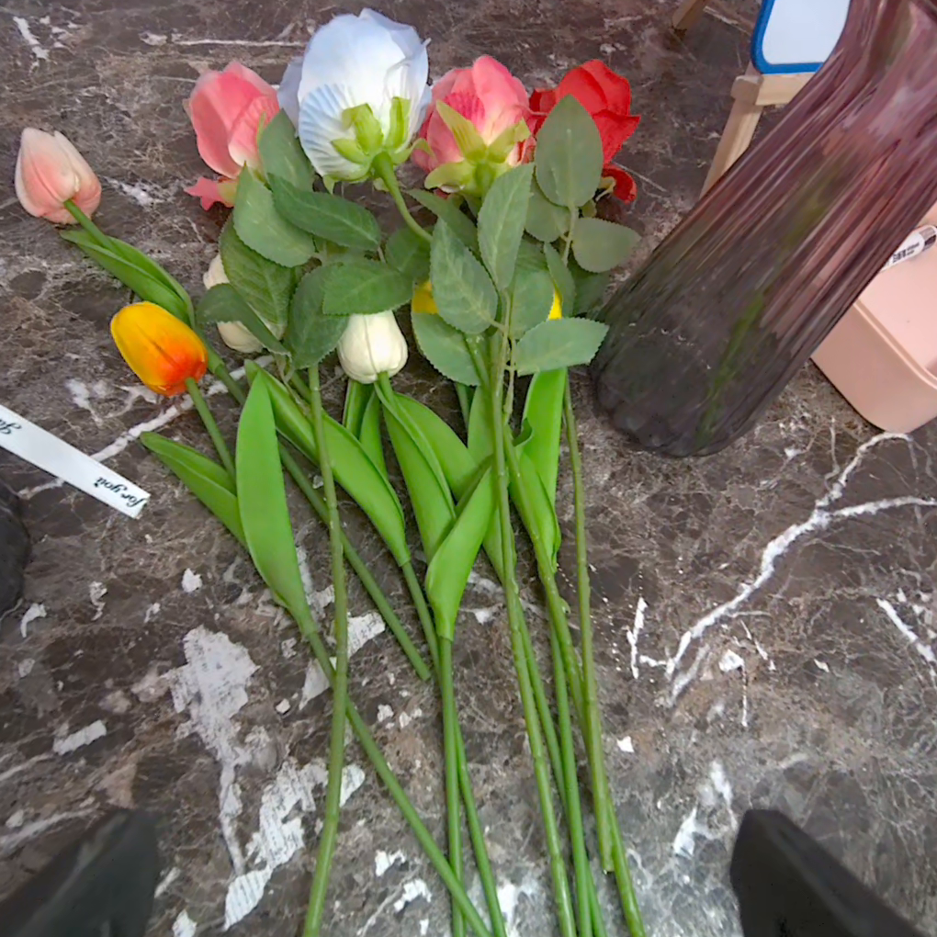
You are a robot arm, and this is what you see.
If image x increased to the left instead, would the x of the orange tulip seen at (160, 345) minus the x of the slim leaf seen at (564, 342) be negative or positive? Positive
To list the peach tulip seen at (55, 177) ahead of the slim leaf when naming things across the image from one edge to the other, which edge, right or left, do you begin at? Left
If the photo is cropped starting at the upper edge, would the red rose seen at (594, 85) be removed before the orange tulip seen at (160, 345)? Yes
Does a band rising from the image's bottom edge touch the peach tulip seen at (55, 177) before it touches the slim leaf? No
Suppose the picture is reflected across a vertical line. Would the red rose seen at (594, 85) then sit to the right or left of the orange tulip seen at (160, 345)? Left
If the peach tulip seen at (55, 177) slid into the red rose seen at (594, 85), which way would the red rose seen at (594, 85) get knocked from the camera's view, left or right? Right
